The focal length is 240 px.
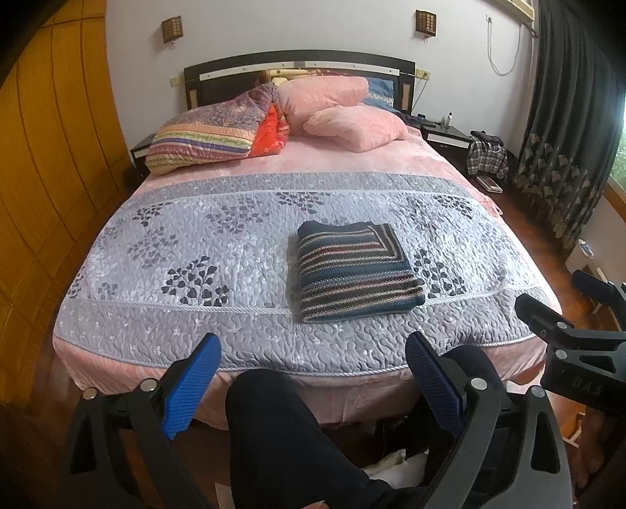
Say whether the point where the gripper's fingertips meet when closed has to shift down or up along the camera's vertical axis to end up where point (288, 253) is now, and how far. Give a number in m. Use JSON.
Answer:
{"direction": "up", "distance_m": 0.066}

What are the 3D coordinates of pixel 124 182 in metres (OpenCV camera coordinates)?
(-1.945, -0.857, 1.783)

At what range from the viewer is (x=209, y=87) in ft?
4.820

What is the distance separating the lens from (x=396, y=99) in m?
1.626

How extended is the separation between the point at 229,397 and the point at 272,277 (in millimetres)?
296

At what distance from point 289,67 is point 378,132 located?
1.127 m

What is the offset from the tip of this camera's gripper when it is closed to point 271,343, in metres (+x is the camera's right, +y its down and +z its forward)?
(-0.080, 0.114, 0.308)

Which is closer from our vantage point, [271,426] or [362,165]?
[271,426]

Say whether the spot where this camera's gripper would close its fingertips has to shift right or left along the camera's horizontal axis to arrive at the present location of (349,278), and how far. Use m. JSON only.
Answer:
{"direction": "right", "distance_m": 0.076}

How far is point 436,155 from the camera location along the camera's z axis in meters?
1.205

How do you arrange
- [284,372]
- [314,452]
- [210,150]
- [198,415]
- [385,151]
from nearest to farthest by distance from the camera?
[314,452] → [284,372] → [198,415] → [210,150] → [385,151]

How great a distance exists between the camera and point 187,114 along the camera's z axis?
3.055 feet

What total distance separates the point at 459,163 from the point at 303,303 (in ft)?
7.102

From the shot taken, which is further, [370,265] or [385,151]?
[385,151]

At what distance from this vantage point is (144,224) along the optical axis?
718 millimetres

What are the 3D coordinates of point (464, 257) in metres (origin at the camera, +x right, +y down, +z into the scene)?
(0.448, -0.024, 0.612)

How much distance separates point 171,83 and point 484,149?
3.025 metres

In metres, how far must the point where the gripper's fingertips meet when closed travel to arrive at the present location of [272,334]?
0.354

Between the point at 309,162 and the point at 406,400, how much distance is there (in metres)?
0.987

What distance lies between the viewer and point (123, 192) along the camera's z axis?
5.835 ft

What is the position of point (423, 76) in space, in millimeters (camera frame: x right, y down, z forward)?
(986, -1701, 1490)

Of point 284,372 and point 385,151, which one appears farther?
point 385,151

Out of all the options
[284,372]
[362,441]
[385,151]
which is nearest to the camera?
[284,372]

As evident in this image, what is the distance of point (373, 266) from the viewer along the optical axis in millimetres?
520

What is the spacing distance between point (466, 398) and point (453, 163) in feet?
7.690

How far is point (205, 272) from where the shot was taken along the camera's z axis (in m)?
0.568

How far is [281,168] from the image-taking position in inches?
37.89
